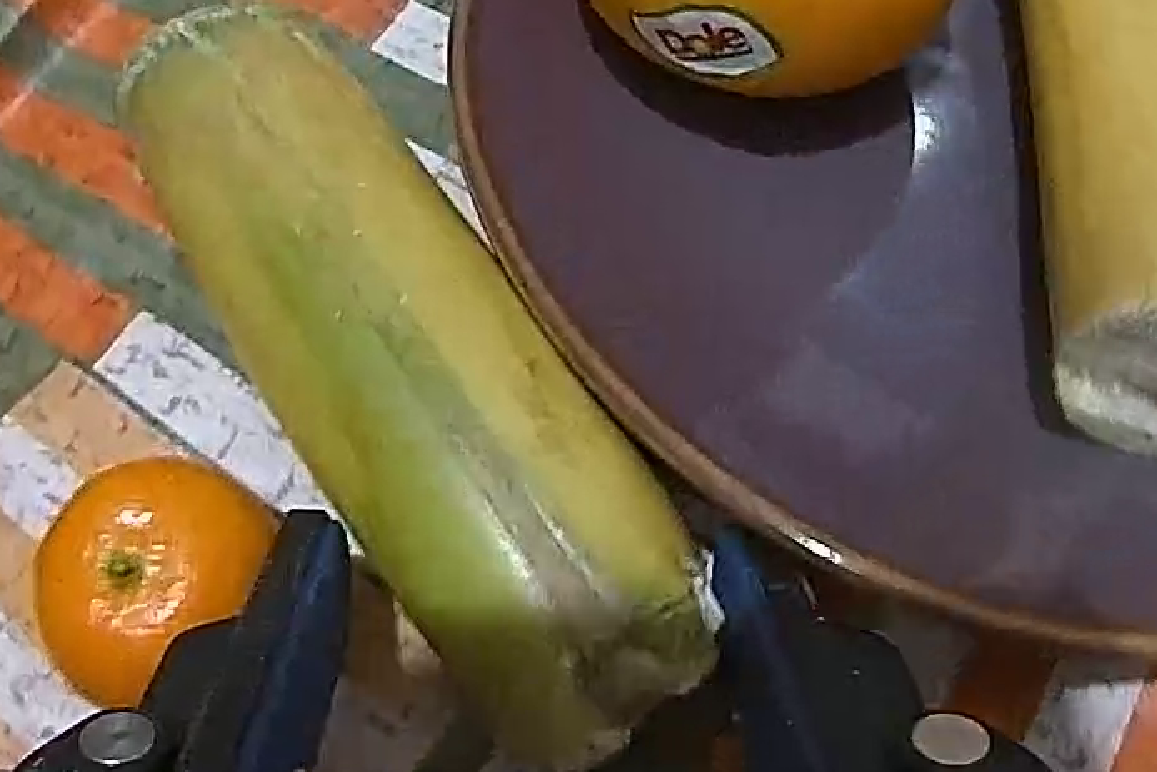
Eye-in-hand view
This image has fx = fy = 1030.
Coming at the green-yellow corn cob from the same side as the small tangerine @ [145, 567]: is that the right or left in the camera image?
left
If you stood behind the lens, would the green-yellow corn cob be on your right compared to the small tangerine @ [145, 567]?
yes
